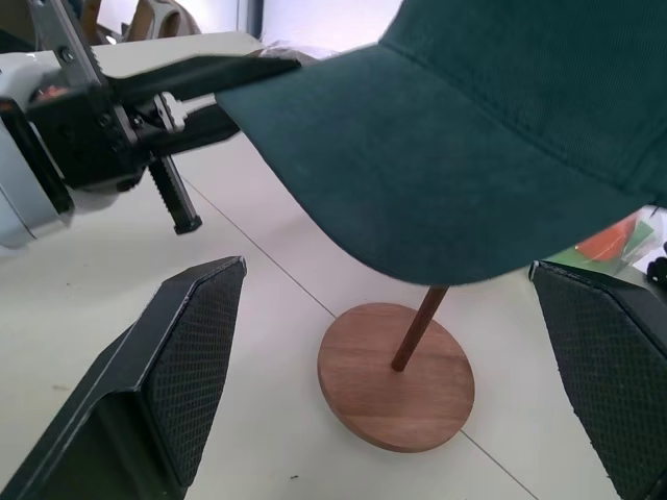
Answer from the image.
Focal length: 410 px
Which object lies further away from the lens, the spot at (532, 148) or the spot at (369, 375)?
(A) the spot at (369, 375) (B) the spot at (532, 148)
A
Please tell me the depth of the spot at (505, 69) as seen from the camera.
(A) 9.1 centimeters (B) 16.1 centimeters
B
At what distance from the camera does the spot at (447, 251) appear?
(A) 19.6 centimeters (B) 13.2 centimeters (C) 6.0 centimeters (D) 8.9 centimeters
B
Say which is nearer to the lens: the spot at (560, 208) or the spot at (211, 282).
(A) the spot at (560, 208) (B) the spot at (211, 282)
B
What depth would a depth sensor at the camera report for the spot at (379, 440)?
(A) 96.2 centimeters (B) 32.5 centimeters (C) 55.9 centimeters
B
